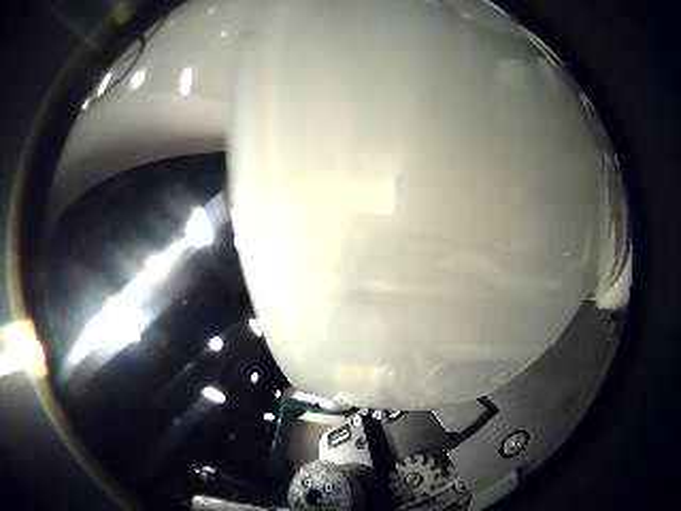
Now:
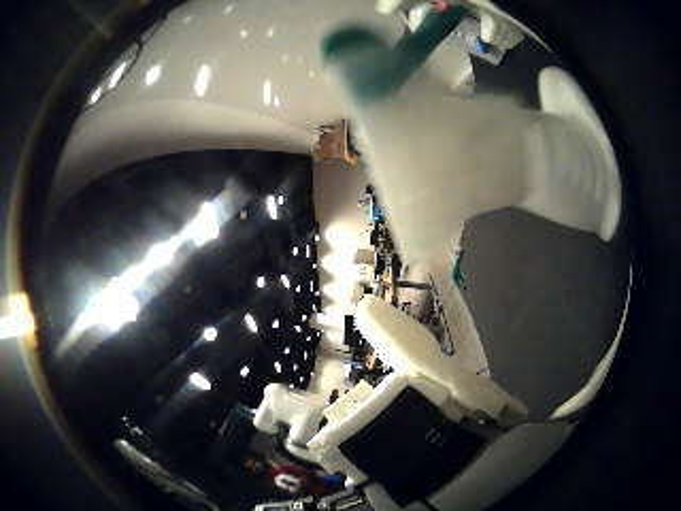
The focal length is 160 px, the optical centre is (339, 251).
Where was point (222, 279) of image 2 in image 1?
[222, 284]
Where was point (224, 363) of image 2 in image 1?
[231, 371]
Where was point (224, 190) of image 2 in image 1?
[221, 190]
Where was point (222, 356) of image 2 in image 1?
[229, 364]
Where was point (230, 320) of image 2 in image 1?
[235, 326]
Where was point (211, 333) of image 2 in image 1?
[217, 341]
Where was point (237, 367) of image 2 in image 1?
[246, 372]
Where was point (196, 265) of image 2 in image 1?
[195, 271]
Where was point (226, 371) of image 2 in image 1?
[236, 378]
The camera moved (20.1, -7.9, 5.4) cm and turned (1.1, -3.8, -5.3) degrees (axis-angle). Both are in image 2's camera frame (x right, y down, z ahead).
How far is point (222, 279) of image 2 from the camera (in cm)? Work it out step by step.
In image 1: (222, 284)
Lens distortion: too large to triangulate
Depth by eye ≈ 280.5 cm
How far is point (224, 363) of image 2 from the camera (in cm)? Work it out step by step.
In image 1: (231, 371)
Lens distortion: too large to triangulate
Depth by eye ≈ 265.7 cm
